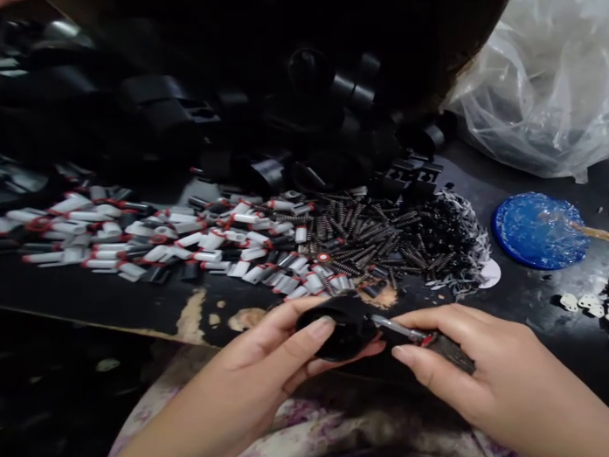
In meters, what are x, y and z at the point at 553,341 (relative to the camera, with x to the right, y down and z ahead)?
(0.235, 0.159, 0.213)

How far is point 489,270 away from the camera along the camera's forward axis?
24.6 cm

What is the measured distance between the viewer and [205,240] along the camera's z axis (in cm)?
27.8

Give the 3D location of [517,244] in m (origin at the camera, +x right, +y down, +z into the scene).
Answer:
(0.218, 0.024, 0.247)

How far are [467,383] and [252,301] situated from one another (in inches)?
7.28

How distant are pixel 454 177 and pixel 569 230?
0.529 feet

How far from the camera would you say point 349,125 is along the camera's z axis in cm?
25.2

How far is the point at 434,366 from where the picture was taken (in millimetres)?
143

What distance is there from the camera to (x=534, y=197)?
258 mm

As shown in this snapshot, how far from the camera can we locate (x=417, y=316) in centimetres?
16.6

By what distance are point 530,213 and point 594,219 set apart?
0.423 ft

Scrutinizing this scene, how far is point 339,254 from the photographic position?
272 mm

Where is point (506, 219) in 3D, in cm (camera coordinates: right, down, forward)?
(21.2, -1.3, 25.8)

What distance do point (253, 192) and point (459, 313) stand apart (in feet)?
0.751

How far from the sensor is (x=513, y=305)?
9.06 inches

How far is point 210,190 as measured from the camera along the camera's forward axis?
31.5 cm
